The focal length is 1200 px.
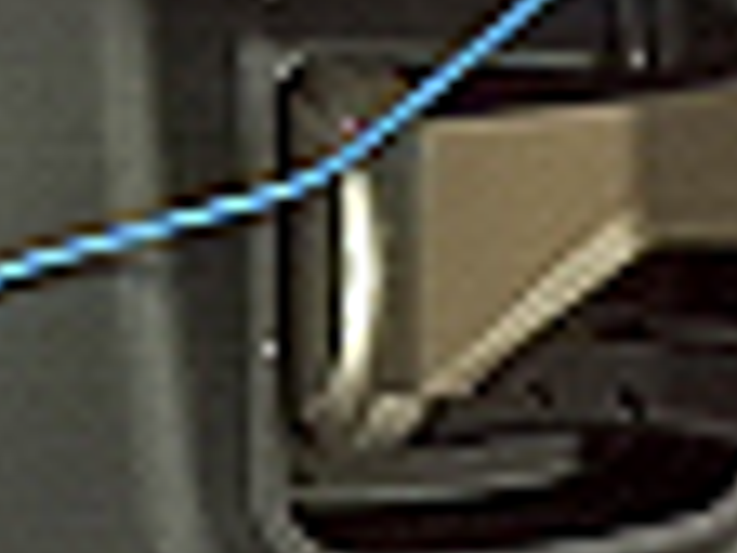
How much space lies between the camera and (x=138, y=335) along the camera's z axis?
383mm

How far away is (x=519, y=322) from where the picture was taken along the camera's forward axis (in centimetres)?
29.0

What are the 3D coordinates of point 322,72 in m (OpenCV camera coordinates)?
(-0.014, -0.060, 0.364)

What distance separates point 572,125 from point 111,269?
0.171m

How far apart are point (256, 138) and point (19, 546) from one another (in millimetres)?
148

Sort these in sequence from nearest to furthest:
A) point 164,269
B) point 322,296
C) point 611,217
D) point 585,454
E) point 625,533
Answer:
point 611,217 < point 322,296 < point 164,269 < point 625,533 < point 585,454

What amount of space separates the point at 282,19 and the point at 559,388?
0.205m

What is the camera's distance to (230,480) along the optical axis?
393 millimetres

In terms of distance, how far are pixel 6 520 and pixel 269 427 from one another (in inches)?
3.42

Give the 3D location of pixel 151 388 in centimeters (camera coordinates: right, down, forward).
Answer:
(-7.0, 3.6, 38.5)

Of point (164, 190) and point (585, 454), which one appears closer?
point (164, 190)

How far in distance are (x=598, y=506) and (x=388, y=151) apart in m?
0.195

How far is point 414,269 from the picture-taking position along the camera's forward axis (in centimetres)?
31.6

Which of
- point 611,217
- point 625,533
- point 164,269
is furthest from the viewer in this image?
point 625,533

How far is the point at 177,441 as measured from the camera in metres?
0.387

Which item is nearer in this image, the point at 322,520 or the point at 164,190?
the point at 164,190

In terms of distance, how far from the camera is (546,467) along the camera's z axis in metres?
0.482

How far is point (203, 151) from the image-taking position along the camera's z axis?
389mm

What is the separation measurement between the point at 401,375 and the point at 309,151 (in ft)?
0.257

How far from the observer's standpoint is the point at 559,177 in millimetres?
275

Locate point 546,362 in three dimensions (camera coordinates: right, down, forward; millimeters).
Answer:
(45, 22, 299)

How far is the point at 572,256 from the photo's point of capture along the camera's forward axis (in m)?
0.271

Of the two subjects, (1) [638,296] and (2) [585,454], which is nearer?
(1) [638,296]
